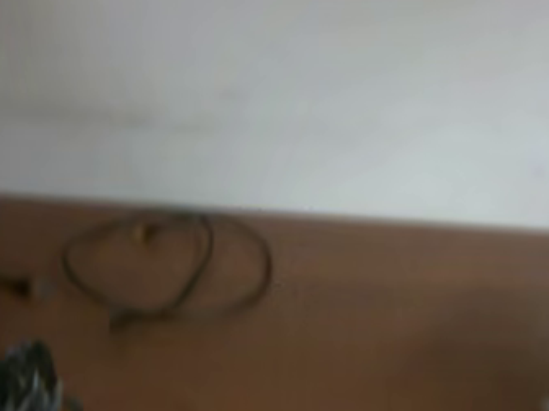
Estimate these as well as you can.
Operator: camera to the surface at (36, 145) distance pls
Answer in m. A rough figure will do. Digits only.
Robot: 0.74
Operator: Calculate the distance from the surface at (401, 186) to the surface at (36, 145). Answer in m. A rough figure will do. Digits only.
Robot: 0.50
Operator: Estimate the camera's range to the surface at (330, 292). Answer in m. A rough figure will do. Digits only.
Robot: 0.63
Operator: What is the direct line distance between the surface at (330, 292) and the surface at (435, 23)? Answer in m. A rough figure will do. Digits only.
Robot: 0.36
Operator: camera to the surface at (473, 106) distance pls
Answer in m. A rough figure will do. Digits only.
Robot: 0.69
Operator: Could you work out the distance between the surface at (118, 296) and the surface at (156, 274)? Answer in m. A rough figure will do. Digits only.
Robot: 0.05
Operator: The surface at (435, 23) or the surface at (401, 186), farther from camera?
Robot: surface at (401, 186)
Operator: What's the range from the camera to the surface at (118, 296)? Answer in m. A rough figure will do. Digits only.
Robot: 0.60
